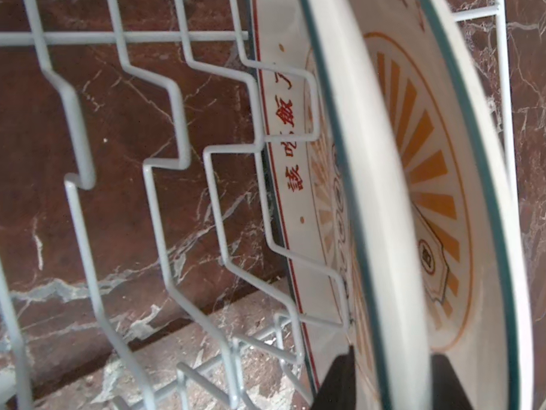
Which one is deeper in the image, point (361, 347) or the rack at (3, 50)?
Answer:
the rack at (3, 50)
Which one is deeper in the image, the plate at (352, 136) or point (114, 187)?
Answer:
point (114, 187)
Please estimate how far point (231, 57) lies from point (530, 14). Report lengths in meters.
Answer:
0.371 meters
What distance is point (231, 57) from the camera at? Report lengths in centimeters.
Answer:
22.7 centimeters
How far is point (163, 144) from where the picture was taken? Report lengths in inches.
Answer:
8.6 inches
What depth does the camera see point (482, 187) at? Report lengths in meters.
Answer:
0.083 meters
